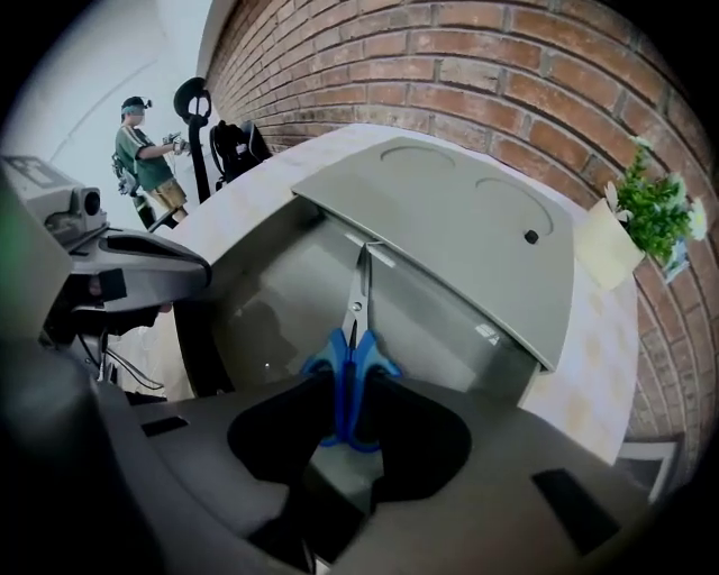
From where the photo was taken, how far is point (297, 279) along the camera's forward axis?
14.7 cm

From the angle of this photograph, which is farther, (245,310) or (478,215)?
(245,310)

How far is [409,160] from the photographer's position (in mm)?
147

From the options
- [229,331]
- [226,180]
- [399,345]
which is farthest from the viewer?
[226,180]

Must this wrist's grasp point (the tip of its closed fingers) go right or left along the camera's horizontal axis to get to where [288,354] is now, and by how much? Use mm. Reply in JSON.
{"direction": "left", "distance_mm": 44}

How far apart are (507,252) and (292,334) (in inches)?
6.28

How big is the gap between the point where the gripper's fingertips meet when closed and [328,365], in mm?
11

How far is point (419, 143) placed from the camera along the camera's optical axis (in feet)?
0.555

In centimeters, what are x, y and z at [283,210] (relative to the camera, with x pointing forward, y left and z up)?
(14.9, 6.9, 7.5)

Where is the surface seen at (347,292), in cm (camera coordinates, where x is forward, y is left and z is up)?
(13.2, 0.6, -0.3)

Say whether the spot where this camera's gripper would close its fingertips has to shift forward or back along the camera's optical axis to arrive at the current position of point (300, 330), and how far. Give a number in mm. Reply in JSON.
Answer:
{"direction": "forward", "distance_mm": 19}

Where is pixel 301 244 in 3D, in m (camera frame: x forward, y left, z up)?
(0.165, 0.055, 0.044)

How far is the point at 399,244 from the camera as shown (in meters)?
0.097

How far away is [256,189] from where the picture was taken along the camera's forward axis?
25.6 centimetres

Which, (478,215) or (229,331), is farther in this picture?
(229,331)

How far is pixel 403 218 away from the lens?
0.106 meters

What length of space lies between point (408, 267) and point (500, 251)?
2.58 inches

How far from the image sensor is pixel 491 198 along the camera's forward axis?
0.108 metres

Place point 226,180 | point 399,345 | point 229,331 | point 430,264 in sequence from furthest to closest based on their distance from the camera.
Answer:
1. point 226,180
2. point 229,331
3. point 399,345
4. point 430,264

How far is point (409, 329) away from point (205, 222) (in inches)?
14.53

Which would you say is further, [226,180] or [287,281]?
[226,180]

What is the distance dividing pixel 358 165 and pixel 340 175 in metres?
0.025

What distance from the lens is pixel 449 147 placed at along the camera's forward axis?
0.249 m

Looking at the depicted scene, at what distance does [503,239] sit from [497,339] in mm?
67

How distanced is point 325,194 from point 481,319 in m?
0.154

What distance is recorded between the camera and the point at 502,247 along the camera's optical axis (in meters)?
0.086

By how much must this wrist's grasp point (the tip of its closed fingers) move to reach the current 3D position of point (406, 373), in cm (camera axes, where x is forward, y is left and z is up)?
(-0.8, -3.9, -0.1)
